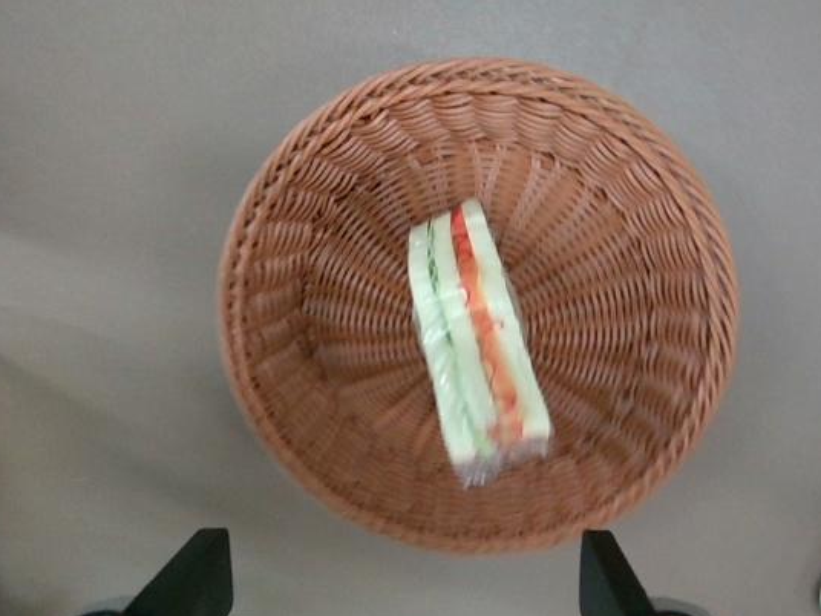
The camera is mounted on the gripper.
width across the basket near (601, 216): 28.8 centimeters
